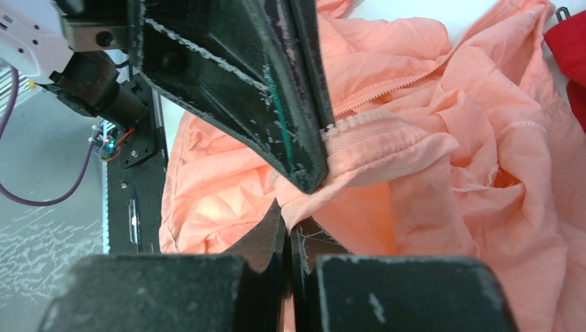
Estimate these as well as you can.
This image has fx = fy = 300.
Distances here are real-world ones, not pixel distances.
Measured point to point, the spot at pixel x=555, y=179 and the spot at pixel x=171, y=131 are 19.3 inches apart.
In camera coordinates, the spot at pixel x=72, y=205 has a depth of 19.8 inches.
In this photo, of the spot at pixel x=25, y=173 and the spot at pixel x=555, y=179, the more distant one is the spot at pixel x=25, y=173.
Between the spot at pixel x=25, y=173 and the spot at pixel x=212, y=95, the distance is 27.2 inches.
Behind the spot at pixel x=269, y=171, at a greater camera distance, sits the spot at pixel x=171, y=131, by 4.4 inches.
